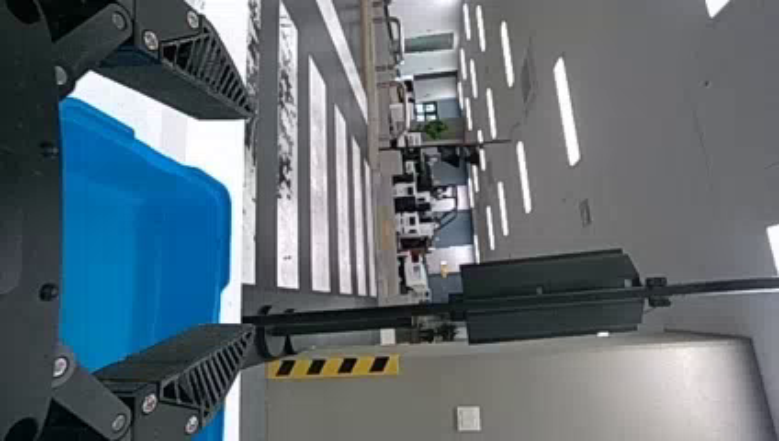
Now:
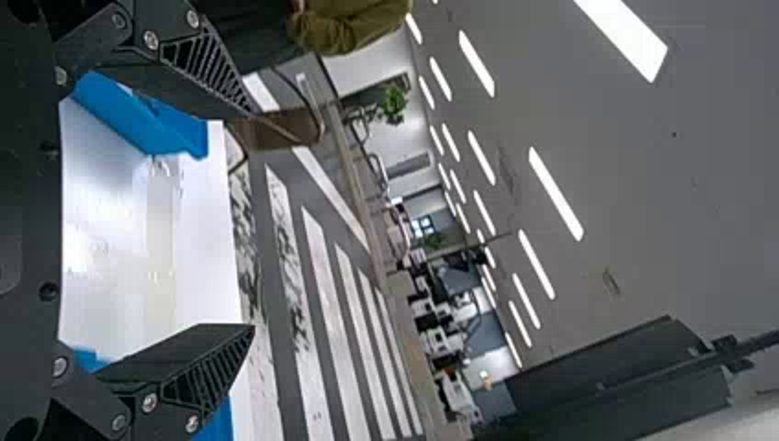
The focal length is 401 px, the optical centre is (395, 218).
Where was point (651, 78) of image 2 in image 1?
[712, 13]
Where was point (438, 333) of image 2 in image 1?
[412, 217]
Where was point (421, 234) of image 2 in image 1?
[423, 118]
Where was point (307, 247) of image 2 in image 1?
[307, 101]
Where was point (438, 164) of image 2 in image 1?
[460, 49]
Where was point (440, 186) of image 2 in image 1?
[455, 74]
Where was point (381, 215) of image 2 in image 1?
[387, 89]
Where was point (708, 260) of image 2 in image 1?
[679, 213]
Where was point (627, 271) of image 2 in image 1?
[604, 205]
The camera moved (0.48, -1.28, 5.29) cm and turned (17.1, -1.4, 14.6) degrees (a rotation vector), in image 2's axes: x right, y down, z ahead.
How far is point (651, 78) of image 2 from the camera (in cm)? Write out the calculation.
Match in image 1: (712, 13)
Lens distortion: small
With the camera's turn undone = (712, 13) rotated by (-17.1, 1.4, -14.6) degrees = (647, 80)
Parallax in x = 647 - 651 = -4 px, too small to triangulate
Depth ≈ 234.4 cm
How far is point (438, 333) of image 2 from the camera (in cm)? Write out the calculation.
Match in image 1: (412, 217)
Lens distortion: small
With the camera's turn undone = (412, 217) rotated by (-17.1, 1.4, -14.6) degrees = (438, 333)
Parallax in x = 438 - 438 = 0 px, too small to triangulate
Depth ≈ 875.4 cm
